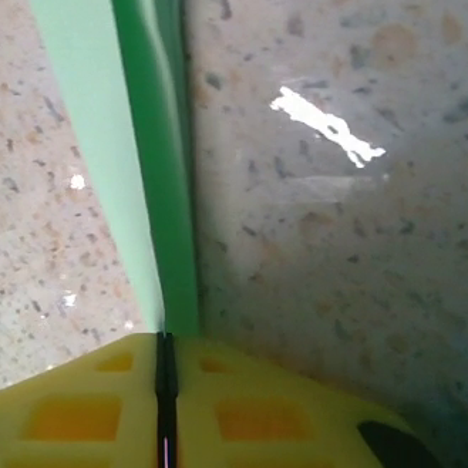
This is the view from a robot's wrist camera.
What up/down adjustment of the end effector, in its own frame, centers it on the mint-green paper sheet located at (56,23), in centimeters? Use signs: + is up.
5.0
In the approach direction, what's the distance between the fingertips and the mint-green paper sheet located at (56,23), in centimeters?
3.1
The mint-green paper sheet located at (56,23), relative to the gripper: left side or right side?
left
